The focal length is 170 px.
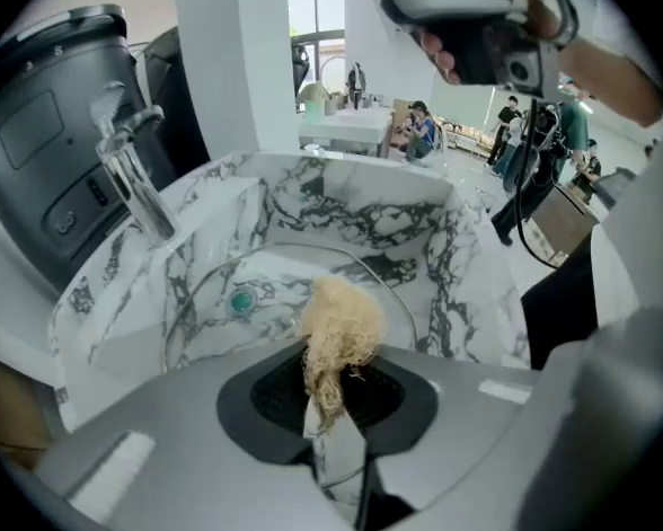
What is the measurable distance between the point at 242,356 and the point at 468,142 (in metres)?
5.495

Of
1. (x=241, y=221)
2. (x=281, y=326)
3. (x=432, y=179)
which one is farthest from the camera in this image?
(x=241, y=221)

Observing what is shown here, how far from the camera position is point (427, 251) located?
0.852 ft

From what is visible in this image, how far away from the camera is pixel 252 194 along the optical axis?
273 mm

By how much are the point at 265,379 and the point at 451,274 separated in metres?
0.190

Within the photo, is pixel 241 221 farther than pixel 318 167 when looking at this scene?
Yes

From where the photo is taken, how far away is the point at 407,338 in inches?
8.96

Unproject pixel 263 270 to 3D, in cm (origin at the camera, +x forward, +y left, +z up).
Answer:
(31.0, 13.0, -0.9)

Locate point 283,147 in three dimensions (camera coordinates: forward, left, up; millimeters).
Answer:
(447, 147, 368)

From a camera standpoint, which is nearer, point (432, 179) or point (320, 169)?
point (432, 179)

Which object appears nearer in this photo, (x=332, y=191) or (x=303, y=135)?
(x=332, y=191)

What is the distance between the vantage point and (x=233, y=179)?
11.04 inches

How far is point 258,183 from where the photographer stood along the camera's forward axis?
279mm

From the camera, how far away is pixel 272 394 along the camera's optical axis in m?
0.070

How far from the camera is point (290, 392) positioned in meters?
0.084

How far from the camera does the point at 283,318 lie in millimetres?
253

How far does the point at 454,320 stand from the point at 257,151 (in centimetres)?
38.4

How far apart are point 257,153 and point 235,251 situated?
18.5 centimetres

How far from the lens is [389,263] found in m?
0.316

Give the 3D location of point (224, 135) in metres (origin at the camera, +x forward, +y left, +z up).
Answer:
(0.357, 0.303, 0.369)

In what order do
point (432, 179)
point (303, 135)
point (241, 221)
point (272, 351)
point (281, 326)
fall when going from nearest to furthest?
point (272, 351), point (432, 179), point (281, 326), point (241, 221), point (303, 135)

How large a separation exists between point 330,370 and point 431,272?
201mm

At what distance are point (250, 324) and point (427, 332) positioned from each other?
0.814 ft
